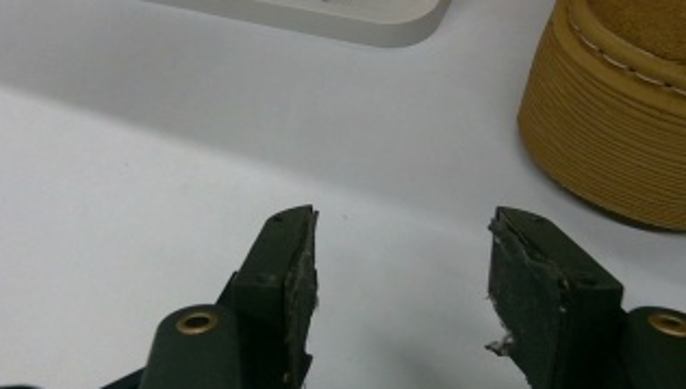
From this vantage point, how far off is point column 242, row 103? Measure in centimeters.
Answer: 20 cm
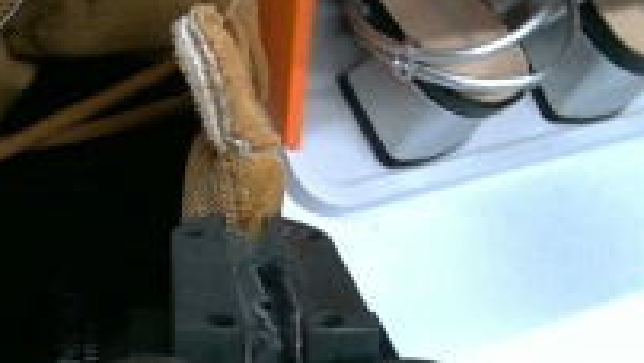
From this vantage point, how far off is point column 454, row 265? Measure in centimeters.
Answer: 32 cm
